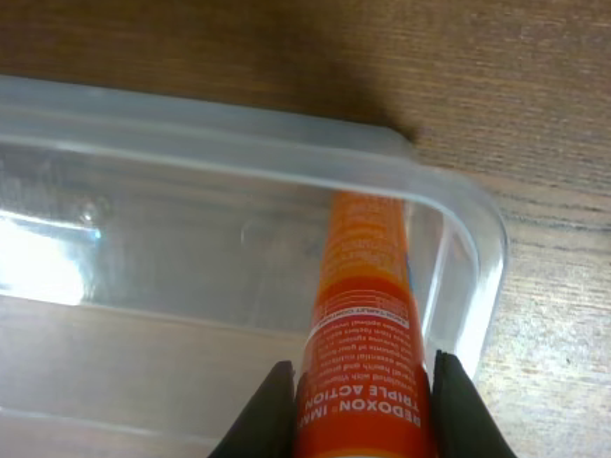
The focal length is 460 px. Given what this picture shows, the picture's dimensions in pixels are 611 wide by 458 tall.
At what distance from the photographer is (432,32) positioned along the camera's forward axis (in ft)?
0.57

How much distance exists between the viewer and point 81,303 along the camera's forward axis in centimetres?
25.1

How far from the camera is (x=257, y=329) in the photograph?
0.24 meters

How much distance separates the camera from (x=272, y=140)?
0.641ft

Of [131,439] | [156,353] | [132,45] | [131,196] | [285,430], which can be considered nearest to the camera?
[285,430]

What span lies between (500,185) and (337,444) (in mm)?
157

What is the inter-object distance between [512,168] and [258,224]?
11.7 cm

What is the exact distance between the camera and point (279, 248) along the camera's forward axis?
0.724ft

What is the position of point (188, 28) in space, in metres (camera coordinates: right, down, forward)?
(-0.047, -0.082, 0.187)

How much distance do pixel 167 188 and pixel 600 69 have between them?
0.628 feet

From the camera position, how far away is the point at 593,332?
0.21 m

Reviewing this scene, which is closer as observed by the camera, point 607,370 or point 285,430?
point 285,430

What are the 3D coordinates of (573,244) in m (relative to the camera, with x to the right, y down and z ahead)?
(0.123, 0.007, 0.199)

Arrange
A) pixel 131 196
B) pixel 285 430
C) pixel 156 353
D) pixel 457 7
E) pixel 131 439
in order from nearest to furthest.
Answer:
pixel 285 430, pixel 457 7, pixel 131 196, pixel 156 353, pixel 131 439

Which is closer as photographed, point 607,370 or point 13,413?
point 607,370

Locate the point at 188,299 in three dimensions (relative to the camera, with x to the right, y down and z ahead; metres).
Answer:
(-0.060, 0.036, 0.240)

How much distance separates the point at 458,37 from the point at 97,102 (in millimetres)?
155

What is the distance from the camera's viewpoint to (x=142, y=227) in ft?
0.74

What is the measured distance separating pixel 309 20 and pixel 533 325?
6.96 inches

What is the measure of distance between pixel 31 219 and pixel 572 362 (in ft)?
0.93

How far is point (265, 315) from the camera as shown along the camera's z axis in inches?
9.37

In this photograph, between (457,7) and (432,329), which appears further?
(432,329)

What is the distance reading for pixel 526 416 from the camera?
24.2 centimetres
